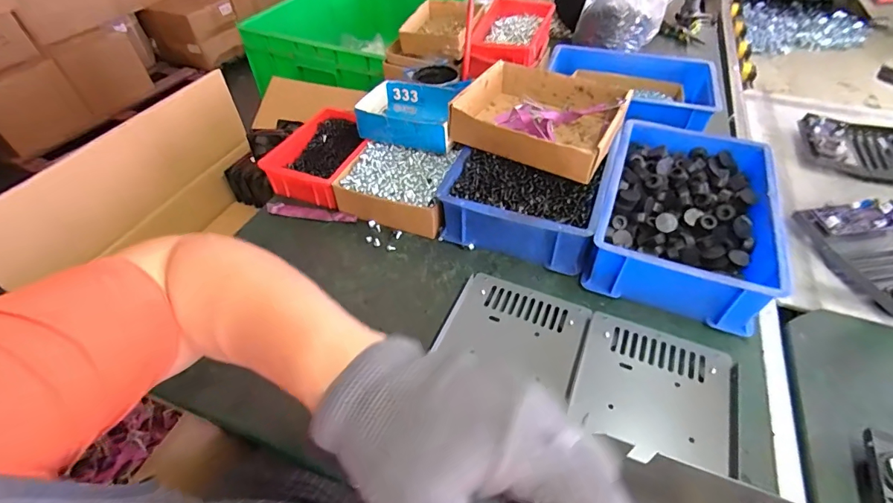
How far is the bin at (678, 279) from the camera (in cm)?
58.3
